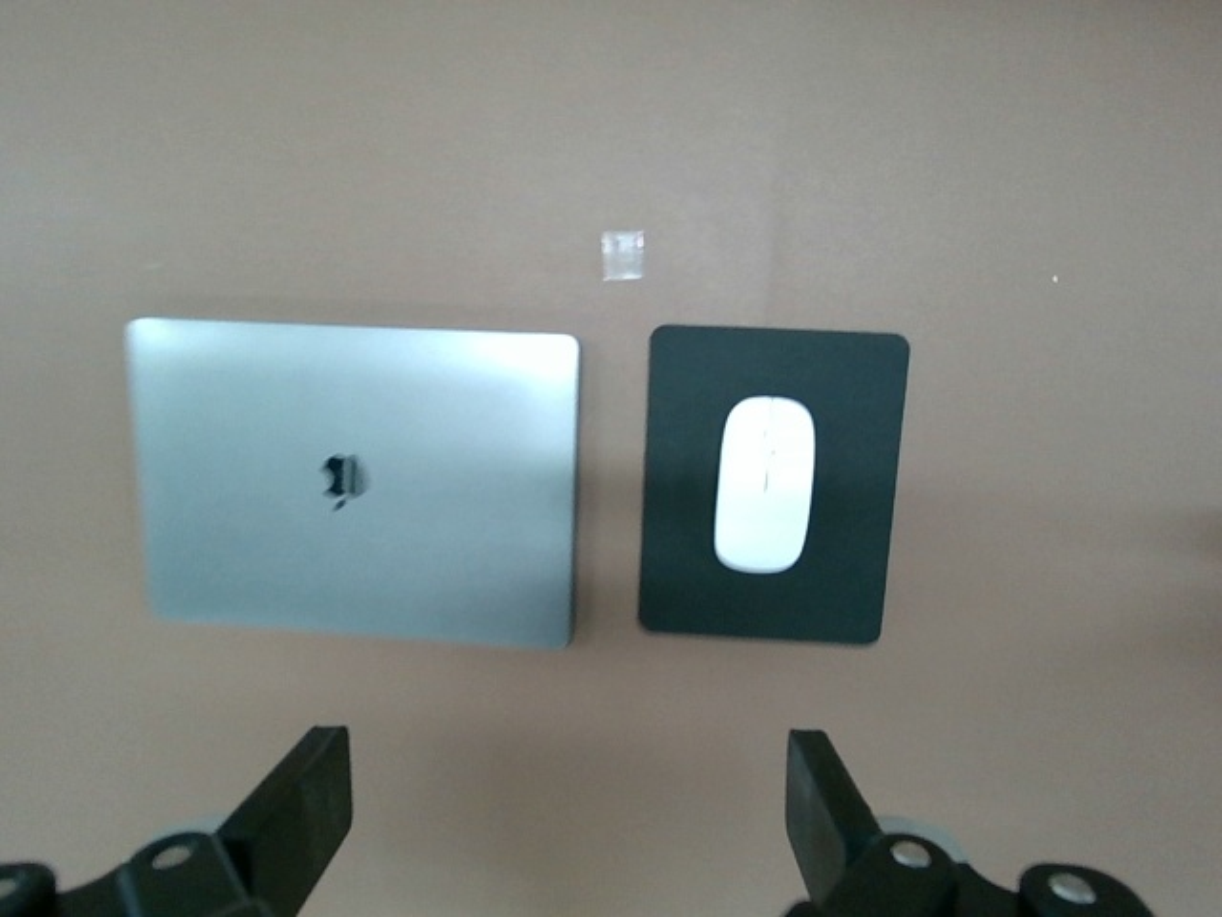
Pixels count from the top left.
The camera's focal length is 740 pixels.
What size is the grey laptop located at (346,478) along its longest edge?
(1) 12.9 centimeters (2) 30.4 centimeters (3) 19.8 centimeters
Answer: 2
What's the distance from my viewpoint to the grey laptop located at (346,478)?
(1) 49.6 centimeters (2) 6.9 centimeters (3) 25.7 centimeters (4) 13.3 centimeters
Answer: 1
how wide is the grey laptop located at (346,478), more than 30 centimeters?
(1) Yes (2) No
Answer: 2
